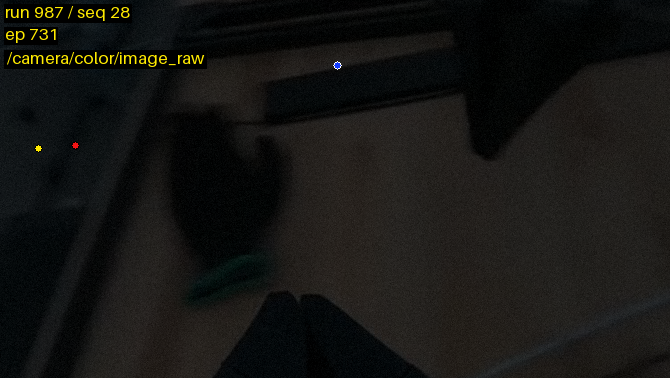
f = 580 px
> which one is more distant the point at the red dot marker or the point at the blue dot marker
The point at the red dot marker.
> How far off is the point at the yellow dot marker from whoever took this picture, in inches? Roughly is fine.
75 in.
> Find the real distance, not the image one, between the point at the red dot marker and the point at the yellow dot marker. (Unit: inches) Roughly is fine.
6 in.
